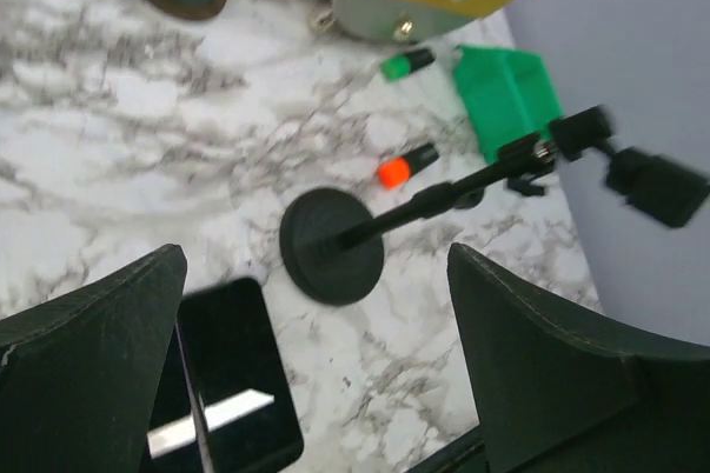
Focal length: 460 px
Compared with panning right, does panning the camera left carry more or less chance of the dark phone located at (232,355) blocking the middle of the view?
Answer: more
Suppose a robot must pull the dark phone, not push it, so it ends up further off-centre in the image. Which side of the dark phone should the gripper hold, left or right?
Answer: left
